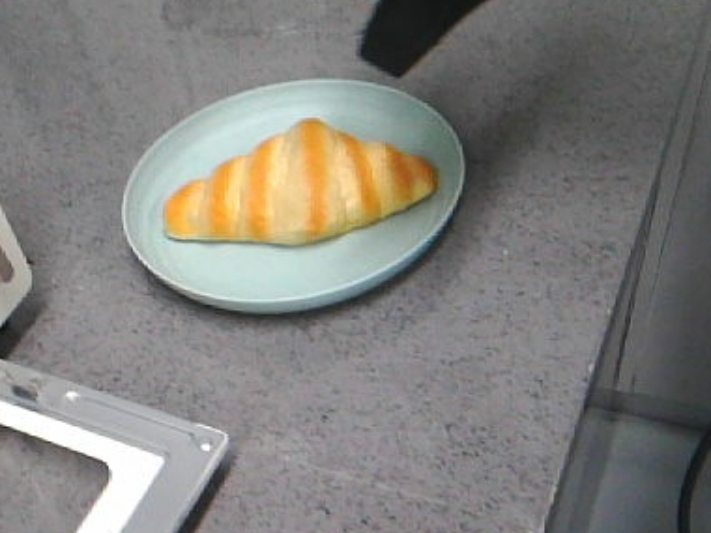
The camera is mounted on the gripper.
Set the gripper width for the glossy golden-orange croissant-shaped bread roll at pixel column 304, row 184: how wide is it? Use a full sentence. For the glossy golden-orange croissant-shaped bread roll at pixel column 304, row 184, the width is 65 mm.
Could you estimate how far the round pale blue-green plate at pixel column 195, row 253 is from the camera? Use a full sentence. The scene depth at the round pale blue-green plate at pixel column 195, row 253 is 542 mm.
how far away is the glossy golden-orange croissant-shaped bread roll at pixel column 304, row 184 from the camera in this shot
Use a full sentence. The range from the camera to the glossy golden-orange croissant-shaped bread roll at pixel column 304, row 184 is 506 mm.
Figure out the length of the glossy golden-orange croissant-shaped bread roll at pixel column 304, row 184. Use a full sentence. The longest visible dimension of the glossy golden-orange croissant-shaped bread roll at pixel column 304, row 184 is 143 mm.
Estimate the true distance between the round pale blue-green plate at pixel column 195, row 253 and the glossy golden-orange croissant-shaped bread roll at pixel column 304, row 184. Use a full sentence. The distance from the round pale blue-green plate at pixel column 195, row 253 to the glossy golden-orange croissant-shaped bread roll at pixel column 304, row 184 is 78 mm.
